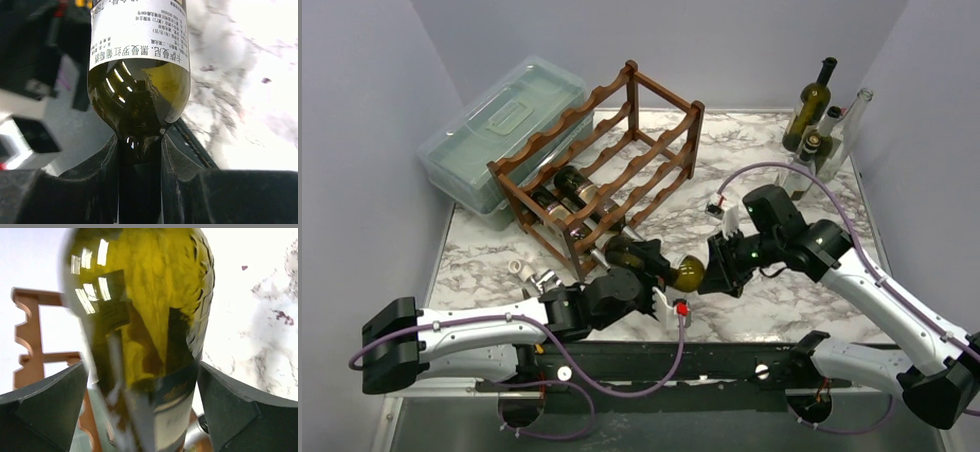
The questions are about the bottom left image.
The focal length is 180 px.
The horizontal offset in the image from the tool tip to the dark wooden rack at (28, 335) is 0.199 meters to the left.
